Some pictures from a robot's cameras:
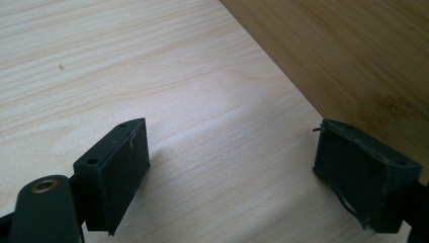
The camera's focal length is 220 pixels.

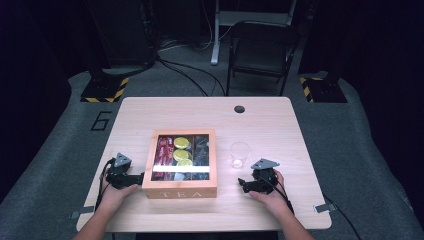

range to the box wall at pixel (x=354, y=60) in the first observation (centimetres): 8.4
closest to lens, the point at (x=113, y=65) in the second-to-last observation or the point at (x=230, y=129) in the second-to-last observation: point at (x=230, y=129) in the second-to-last observation
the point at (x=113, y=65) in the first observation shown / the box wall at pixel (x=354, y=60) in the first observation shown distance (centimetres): 12.3
